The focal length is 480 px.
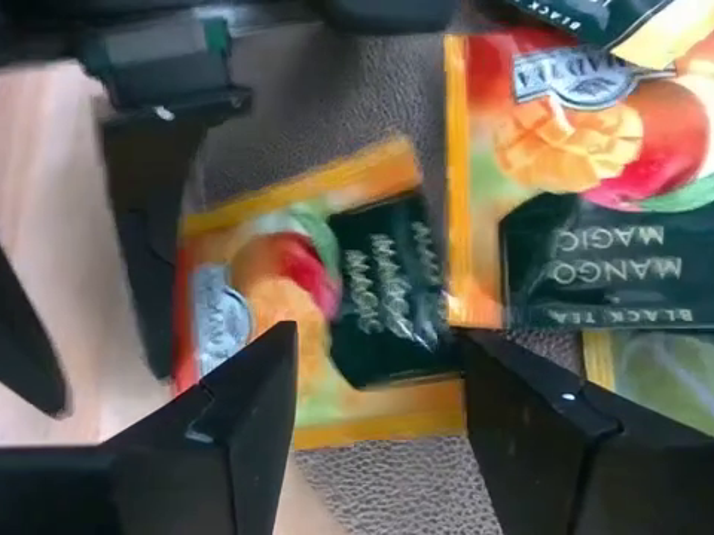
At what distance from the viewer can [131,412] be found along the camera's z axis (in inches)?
5.00

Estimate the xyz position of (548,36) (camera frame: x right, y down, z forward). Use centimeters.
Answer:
(4.7, -5.6, 11.9)

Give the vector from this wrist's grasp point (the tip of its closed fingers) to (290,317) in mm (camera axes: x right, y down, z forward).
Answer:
(-22, -7, 2)

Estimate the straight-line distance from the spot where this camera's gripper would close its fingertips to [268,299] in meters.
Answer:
0.030

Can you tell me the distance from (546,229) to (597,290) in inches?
0.65

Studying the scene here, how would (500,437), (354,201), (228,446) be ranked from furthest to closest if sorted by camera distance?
(354,201) > (500,437) > (228,446)

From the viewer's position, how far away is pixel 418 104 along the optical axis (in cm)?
12.5

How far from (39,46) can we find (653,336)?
13.1 cm

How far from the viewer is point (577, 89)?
0.370 feet

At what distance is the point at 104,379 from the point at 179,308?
0.038 m

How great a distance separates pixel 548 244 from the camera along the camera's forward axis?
10.5 centimetres

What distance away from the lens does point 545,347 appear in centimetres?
10.5

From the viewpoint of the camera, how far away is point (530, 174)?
11.1cm

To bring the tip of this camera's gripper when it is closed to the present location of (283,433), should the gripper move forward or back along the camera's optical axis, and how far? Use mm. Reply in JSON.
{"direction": "back", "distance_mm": 20}

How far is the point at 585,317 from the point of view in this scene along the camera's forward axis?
0.324 ft

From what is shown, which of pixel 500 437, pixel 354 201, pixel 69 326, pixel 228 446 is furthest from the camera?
pixel 69 326

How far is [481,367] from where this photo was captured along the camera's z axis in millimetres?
93

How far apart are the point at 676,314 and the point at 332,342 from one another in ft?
0.227

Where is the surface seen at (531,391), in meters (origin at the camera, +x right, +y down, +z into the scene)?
(0.027, 0.019, 0.075)

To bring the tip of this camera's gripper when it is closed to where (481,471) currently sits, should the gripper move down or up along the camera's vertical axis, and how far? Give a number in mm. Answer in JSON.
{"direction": "down", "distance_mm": 21}

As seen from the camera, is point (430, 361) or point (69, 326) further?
point (69, 326)

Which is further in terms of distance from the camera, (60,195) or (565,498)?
(60,195)

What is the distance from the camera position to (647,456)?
55mm

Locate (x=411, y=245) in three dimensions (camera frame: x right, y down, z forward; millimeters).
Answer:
(12, -5, 110)

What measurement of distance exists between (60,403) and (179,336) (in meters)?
0.032

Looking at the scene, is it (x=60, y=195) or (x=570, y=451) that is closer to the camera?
(x=570, y=451)

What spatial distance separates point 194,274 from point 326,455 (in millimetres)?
53
